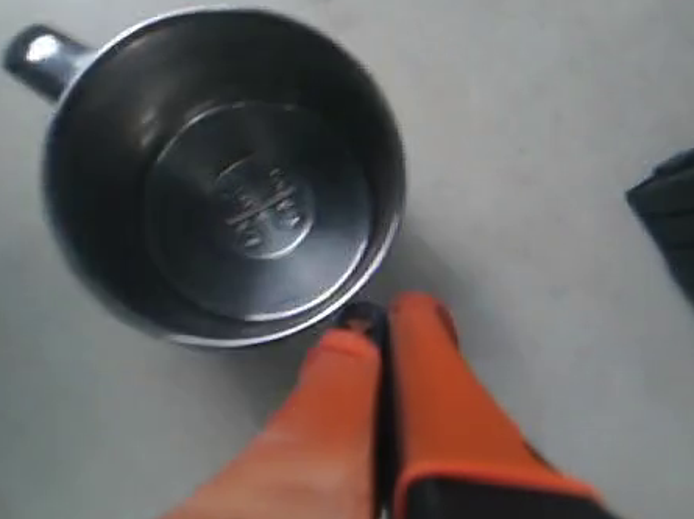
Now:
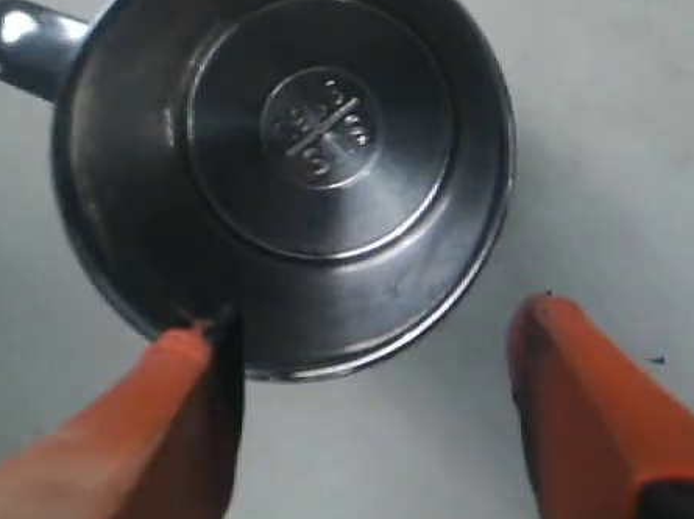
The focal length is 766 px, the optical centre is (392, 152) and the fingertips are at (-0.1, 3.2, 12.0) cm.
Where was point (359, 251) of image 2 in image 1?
[277, 316]
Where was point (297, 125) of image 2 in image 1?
[239, 200]
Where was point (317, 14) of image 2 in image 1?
[275, 118]
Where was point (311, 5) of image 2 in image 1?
[271, 107]
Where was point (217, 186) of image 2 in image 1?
[158, 238]
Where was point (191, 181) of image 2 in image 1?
[135, 227]
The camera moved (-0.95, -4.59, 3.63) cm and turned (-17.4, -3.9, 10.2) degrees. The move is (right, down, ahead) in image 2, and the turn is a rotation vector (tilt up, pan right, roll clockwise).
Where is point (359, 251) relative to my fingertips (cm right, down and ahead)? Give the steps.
Same point in image 1: (277, 316)
Lens distortion: small
Corrected for the turn = (277, 316) rotated by (17.4, 3.9, -10.2) degrees = (341, 94)
Parallax in y = 94 - 251 = -157 px
Pixels from centre = 94 - 152 = -58 px
Depth = (focal length × move down - pixels from centre × move ahead) / parallax = (766 × (-4.59) - (-58) × 3.63) / (-157) = (-3515.94 - (-210.54)) / (-157) = -3305.4 / (-157) = 21.1 cm
Right of the camera = (x - centre x) × depth / focal length = (359 - 392) × 21.1 / 766 = -0.9 cm
Down from the camera = (y - centre y) × depth / focal length = (251 - 152) × 21.1 / 766 = 2.7 cm
Offset = (right, down, depth) - fingertips = (-0.9, 2.7, 21.1) - (-0.1, 3.2, 12.0) = (-0.8, -0.5, 9.1) cm
If I closed now, would that point be between the fingertips? no
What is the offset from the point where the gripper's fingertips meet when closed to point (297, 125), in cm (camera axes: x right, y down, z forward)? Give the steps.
Same point in image 1: (239, 200)
Lens distortion: small
Corrected for the turn = (239, 200) rotated by (17.4, 3.9, -10.2) degrees = (280, -12)
Parallax in y = -12 - 125 = -137 px
Pixels from centre = -12 - 152 = -164 px
Depth = (focal length × move down - pixels from centre × move ahead) / parallax = (766 × (-4.59) - (-164) × 3.63) / (-137) = (-3515.94 - (-595.32)) / (-137) = -2920.62 / (-137) = 21.3 cm
Right of the camera = (x - centre x) × depth / focal length = (297 - 392) × 21.3 / 766 = -2.6 cm
Down from the camera = (y - centre y) × depth / focal length = (125 - 152) × 21.3 / 766 = -0.8 cm
Offset = (right, down, depth) - fingertips = (-2.6, -0.8, 21.3) - (-0.1, 3.2, 12.0) = (-2.5, -4.0, 9.3) cm
If I closed now, would that point be between the fingertips? no
